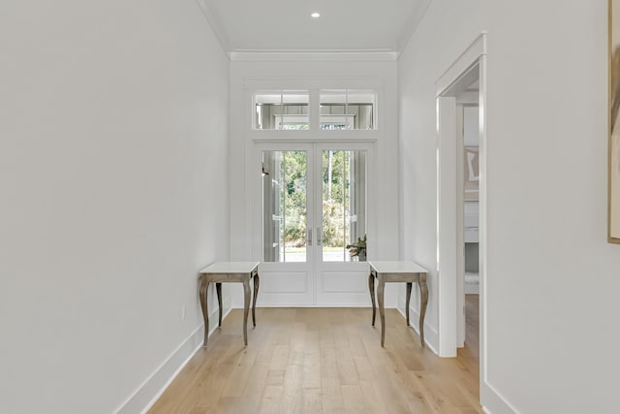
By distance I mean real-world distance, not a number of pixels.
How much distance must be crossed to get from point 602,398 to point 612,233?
2.03ft

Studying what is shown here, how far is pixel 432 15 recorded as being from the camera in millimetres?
3873

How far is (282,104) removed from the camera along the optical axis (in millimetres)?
5562

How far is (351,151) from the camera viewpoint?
5.61 metres

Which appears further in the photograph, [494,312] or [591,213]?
[494,312]

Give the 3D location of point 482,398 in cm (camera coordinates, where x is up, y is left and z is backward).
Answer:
(-119, -107, -269)

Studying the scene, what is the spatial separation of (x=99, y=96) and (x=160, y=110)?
87cm

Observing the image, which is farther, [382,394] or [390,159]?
[390,159]

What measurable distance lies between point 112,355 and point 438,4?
3561 millimetres

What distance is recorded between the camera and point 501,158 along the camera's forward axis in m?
2.48

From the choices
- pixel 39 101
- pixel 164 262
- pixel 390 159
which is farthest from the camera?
pixel 390 159

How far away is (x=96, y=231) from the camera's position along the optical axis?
6.79 ft

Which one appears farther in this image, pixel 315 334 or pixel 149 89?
pixel 315 334

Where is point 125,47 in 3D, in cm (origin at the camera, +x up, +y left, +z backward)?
(88, 102, -241)

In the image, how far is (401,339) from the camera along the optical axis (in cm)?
414

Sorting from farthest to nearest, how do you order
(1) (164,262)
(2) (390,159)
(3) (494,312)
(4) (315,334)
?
(2) (390,159), (4) (315,334), (1) (164,262), (3) (494,312)

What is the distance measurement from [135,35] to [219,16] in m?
2.12

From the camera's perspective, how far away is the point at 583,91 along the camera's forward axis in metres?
1.72

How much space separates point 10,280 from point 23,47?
830 millimetres

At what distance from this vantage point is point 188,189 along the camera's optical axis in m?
3.63

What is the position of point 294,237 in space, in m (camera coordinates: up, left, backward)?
(-0.39, 0.21, -5.59)

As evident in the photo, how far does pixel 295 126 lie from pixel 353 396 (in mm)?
3561

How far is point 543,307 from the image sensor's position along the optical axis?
6.63 ft
